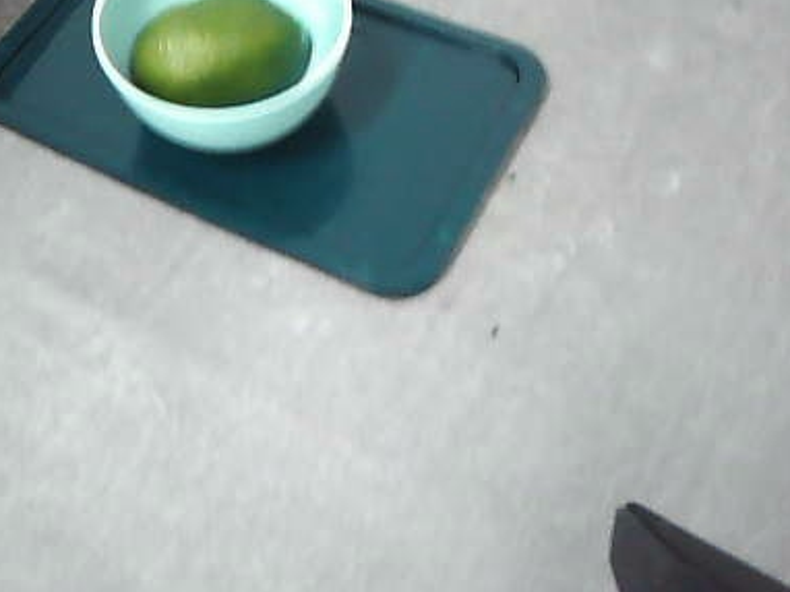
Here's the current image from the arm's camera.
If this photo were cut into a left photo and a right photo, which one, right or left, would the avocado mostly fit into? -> Left.
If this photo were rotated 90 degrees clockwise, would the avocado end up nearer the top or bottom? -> Top.
